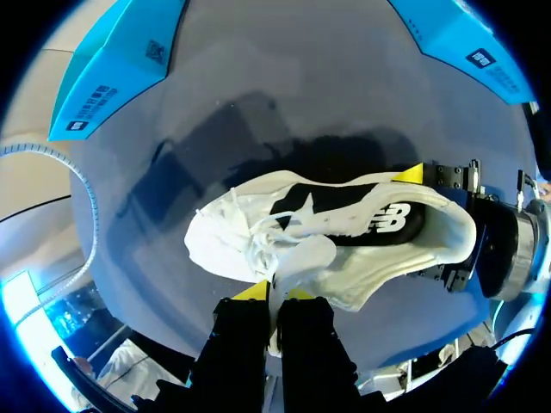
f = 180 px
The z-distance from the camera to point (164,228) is 255 mm.
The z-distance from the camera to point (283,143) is 197 mm.
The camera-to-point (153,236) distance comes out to 264 mm.
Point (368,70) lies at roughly 155 mm from the camera.
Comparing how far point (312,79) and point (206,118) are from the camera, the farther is point (206,118).
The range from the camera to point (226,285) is 255 mm.
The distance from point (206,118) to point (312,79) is 142 mm.
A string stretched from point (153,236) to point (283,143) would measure 259 mm.
